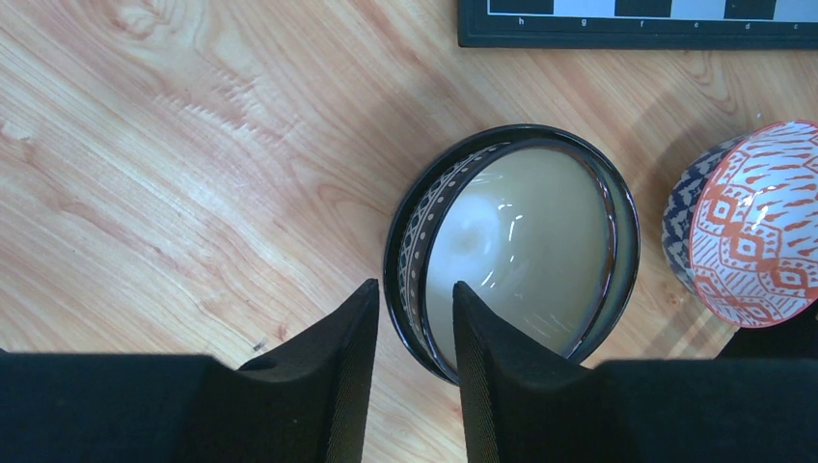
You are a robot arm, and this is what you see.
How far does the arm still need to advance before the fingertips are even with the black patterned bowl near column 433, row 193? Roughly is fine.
Approximately 0.04 m.
